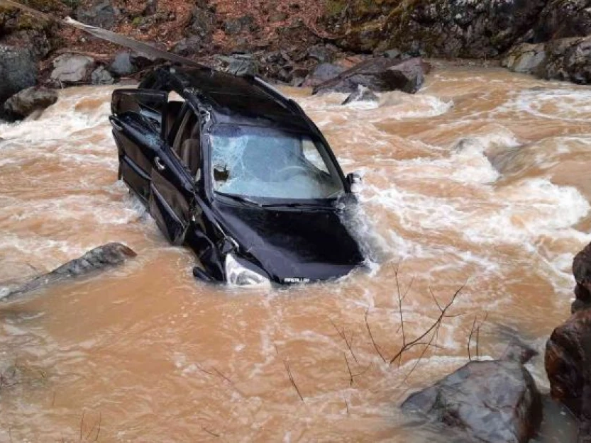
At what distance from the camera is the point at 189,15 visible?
17.8m

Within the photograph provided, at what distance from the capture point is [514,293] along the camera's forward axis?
5.54 meters

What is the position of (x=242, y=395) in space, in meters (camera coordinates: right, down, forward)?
(-0.33, 1.10, 3.99)

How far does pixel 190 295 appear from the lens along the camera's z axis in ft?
16.9

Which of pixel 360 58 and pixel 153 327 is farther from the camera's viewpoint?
pixel 360 58

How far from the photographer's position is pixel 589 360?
132 inches

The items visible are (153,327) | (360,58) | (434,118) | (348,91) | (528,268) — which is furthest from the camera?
(360,58)

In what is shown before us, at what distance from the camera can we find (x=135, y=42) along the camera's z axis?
9.03 m

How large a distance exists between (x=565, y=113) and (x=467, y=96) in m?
2.11

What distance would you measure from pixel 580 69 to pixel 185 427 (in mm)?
11449

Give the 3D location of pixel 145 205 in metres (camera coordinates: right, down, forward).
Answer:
(-1.69, -0.18, 7.01)

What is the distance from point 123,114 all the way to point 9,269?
2696 millimetres

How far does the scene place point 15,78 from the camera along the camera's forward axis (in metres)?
14.3

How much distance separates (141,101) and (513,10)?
10885 millimetres

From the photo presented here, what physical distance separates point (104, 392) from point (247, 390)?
915 millimetres

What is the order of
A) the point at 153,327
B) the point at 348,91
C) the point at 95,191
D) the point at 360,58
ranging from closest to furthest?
the point at 153,327 → the point at 95,191 → the point at 348,91 → the point at 360,58

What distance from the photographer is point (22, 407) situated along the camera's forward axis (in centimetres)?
375

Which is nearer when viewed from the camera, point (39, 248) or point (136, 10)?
point (39, 248)

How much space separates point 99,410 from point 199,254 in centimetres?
203

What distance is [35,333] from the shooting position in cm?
466

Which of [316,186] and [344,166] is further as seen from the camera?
[344,166]

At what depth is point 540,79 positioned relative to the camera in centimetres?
1317

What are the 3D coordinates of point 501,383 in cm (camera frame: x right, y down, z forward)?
(116, 91, 363)
